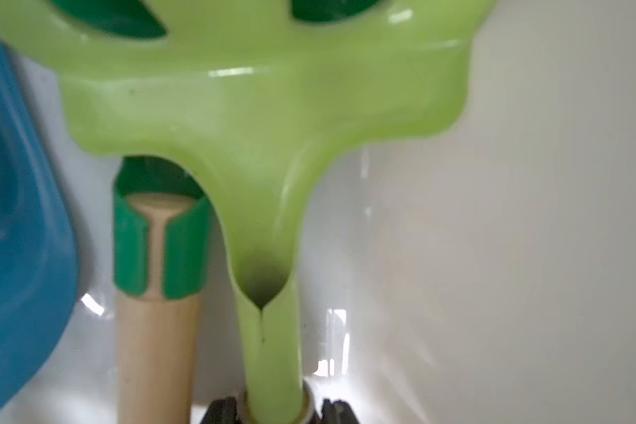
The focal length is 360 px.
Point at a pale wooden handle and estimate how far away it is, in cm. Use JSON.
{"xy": [156, 324], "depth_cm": 7.7}
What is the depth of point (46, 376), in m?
0.092
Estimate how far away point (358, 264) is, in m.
0.102
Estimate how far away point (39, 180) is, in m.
0.075
